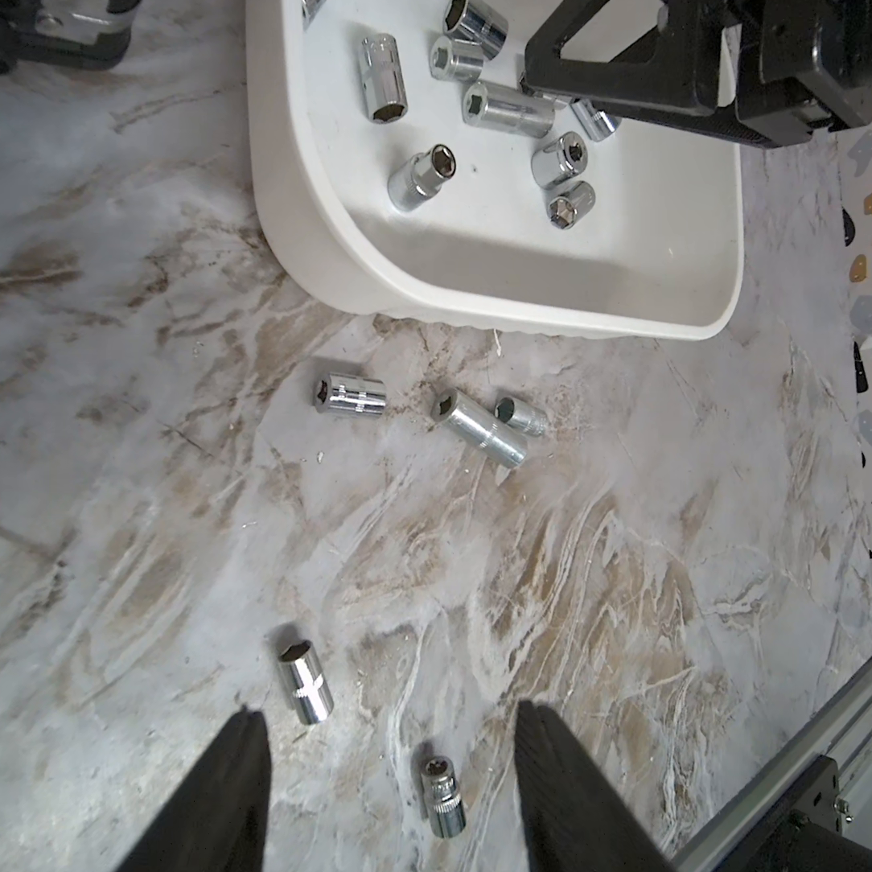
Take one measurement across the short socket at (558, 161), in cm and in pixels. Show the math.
Physical size ≈ 2.9 cm
Edges: (533, 176), (586, 145)
Size in the image = √((586 - 533)² + (176 - 145)²) = 61 px
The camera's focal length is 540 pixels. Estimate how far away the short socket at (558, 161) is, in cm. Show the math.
Distance from the camera = focal length · physical size / size in the image = 540 · 2.9 / 61 = 25.7 cm
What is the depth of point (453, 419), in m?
0.231
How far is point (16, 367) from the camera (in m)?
0.158
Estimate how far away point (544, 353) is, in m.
0.283
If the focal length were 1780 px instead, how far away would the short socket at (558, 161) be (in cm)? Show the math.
Distance from the camera = focal length · physical size / size in the image = 1780 · 2.9 / 61 = 84.6 cm
